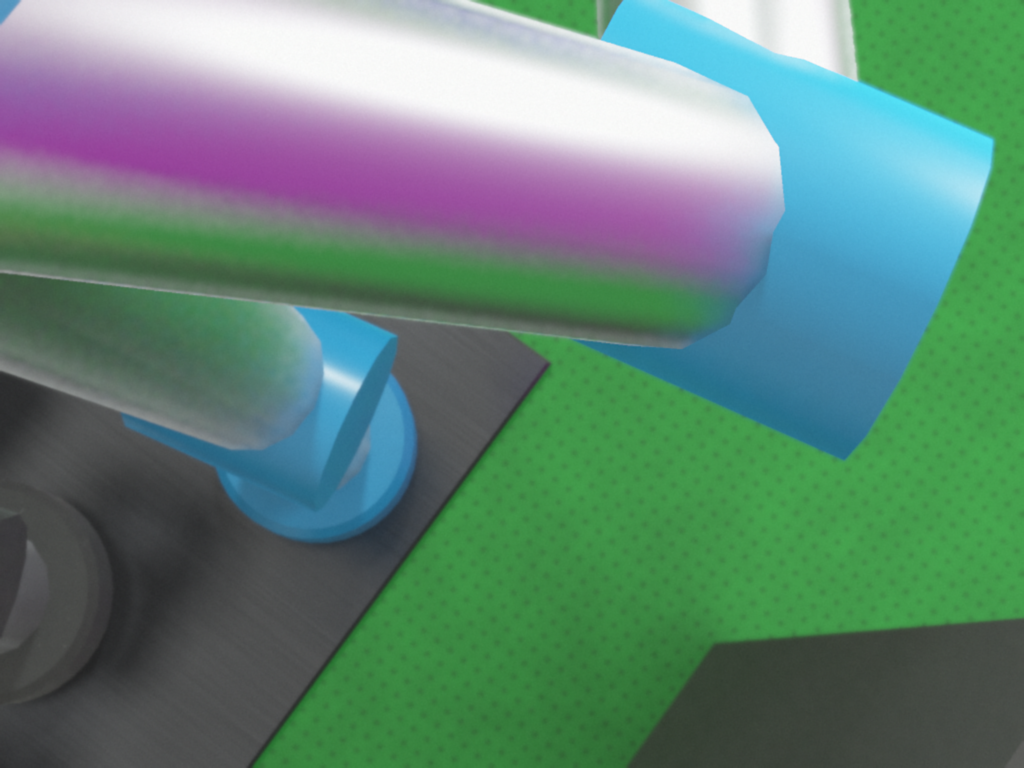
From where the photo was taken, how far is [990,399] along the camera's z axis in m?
1.770

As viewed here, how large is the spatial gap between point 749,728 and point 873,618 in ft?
2.049

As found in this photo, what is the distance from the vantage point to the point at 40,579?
752 millimetres

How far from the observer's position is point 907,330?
311mm

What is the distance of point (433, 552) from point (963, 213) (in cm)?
145.7

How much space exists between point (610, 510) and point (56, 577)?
103.1 centimetres

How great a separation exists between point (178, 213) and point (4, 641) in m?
0.546

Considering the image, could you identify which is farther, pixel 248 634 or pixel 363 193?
pixel 248 634

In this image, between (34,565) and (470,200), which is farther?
(34,565)

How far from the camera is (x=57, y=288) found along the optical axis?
0.298 meters

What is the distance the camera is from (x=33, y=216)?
0.709ft

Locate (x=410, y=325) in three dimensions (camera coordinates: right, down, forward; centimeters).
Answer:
(-4.7, -2.7, 81.7)

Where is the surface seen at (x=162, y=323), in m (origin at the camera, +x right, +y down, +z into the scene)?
(-0.072, -0.012, 0.365)

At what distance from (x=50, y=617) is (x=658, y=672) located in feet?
3.414

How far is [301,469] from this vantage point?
0.591m

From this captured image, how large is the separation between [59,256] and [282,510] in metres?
0.549

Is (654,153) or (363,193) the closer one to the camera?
(363,193)

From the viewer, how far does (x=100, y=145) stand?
21.5 centimetres

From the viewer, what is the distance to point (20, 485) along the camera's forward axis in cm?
77.4

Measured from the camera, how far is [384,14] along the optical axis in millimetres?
251

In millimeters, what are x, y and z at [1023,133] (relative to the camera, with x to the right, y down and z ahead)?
(520, -255, 1812)

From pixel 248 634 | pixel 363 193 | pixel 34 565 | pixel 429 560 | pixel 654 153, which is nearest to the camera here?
pixel 363 193

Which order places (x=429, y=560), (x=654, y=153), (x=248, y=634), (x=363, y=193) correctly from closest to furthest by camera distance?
(x=363, y=193) → (x=654, y=153) → (x=248, y=634) → (x=429, y=560)
